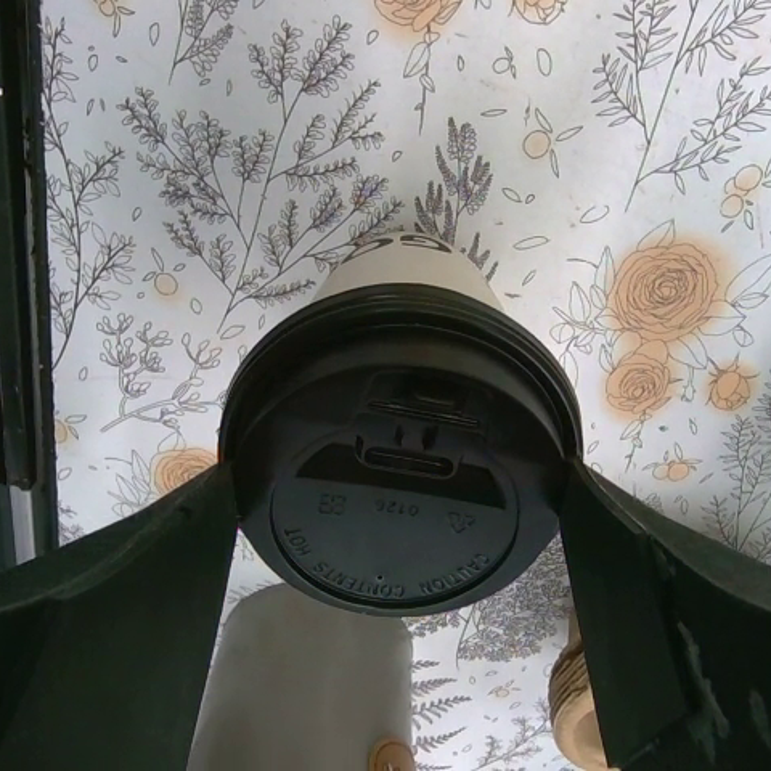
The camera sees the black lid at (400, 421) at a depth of 5.2 inches.
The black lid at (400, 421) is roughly 3.0 inches across.
